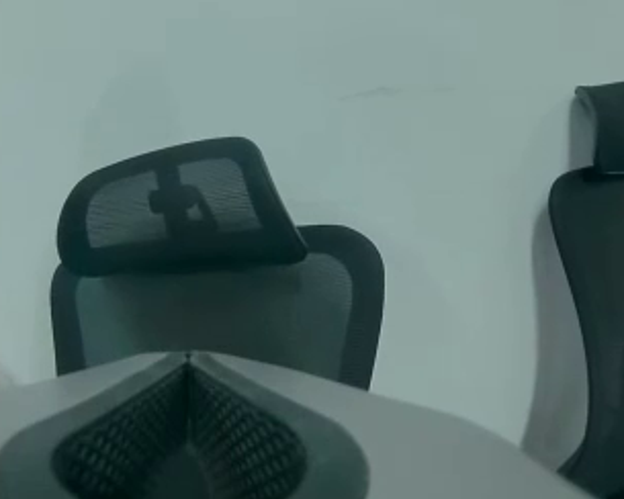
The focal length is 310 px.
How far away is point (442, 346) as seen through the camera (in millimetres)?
533

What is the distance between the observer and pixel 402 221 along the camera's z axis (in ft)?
1.663

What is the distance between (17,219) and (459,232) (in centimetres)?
86.7

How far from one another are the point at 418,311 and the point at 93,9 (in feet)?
2.864

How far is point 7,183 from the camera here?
456 mm

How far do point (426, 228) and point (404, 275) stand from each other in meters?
0.080

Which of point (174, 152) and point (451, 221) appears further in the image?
point (451, 221)

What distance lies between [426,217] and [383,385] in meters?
0.279

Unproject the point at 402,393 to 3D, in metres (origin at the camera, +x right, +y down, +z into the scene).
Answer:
(0.161, 0.242, 0.538)

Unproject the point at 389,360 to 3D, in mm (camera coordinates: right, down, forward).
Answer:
(133, 182, 530)

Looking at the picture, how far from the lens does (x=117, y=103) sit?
457 mm

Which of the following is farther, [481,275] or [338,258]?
[481,275]

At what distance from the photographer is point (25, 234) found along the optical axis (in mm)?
471

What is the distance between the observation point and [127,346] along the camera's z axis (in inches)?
15.84

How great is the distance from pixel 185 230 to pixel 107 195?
130 mm

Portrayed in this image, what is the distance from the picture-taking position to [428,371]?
0.536m

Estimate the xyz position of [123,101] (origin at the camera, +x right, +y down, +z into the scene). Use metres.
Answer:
(-0.336, -0.279, 0.458)

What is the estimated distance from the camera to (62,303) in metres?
0.409

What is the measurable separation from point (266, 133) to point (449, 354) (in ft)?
1.554

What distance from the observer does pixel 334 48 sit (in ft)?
1.546
